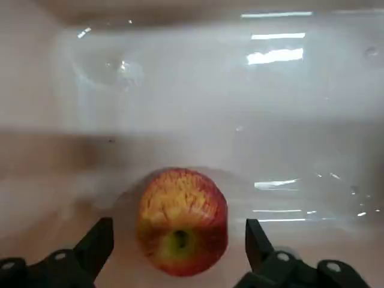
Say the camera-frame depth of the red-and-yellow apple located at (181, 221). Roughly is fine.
14 cm
